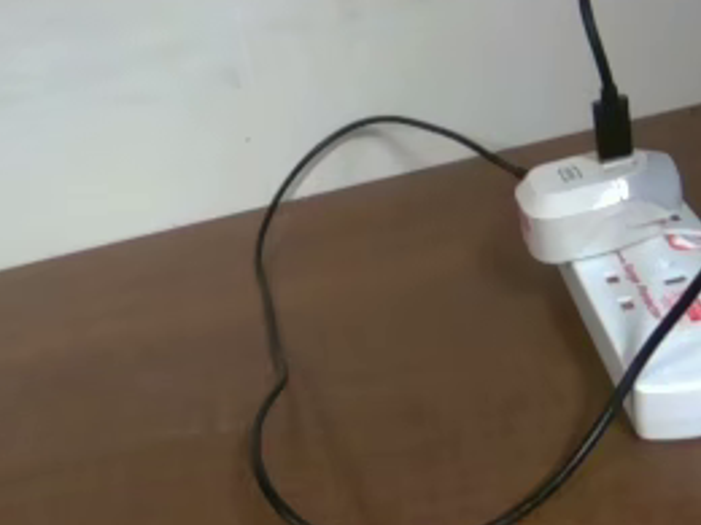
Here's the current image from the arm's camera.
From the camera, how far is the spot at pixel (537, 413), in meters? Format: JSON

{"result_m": 0.366}

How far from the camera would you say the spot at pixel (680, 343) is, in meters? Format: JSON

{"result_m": 0.346}

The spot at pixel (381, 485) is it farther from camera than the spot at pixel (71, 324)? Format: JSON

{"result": false}

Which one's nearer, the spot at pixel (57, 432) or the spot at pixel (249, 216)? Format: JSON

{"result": "spot at pixel (57, 432)"}

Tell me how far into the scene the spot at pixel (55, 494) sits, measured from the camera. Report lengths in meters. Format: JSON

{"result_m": 0.386}

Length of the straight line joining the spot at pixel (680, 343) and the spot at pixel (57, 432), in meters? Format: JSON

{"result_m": 0.290}

